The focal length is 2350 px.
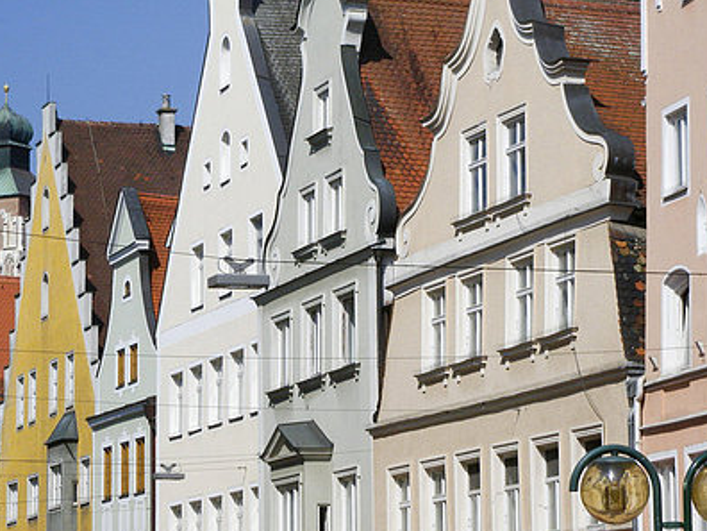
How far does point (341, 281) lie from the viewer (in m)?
46.1

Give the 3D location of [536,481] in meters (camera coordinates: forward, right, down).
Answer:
(38.56, 3.00, 3.55)

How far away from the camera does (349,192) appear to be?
45.9 meters

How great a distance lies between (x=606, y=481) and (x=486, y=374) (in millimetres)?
21990

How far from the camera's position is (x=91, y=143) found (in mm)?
70569

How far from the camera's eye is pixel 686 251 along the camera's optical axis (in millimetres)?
34436

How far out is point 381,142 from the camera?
46.0 metres

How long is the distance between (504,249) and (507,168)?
1.39m

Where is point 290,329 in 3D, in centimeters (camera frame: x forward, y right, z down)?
(4915, -133, 135)

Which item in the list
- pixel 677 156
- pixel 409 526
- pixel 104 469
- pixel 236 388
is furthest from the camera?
pixel 104 469

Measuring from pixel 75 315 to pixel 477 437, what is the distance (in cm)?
2755

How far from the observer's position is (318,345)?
155ft

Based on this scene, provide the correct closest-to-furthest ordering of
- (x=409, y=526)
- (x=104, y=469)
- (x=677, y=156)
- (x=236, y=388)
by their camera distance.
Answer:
(x=677, y=156) → (x=409, y=526) → (x=236, y=388) → (x=104, y=469)

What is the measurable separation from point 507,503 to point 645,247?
19.1ft

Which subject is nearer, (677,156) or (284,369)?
(677,156)

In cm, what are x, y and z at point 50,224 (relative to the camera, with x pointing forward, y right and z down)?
(6969, -899, -122)

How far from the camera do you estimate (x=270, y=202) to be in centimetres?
5080

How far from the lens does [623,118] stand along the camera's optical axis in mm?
39459

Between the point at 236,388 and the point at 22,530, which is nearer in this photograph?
the point at 236,388

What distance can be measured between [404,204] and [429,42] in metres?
4.69

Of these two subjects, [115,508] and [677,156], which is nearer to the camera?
[677,156]

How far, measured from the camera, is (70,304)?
220 ft

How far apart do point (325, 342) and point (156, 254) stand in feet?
49.6
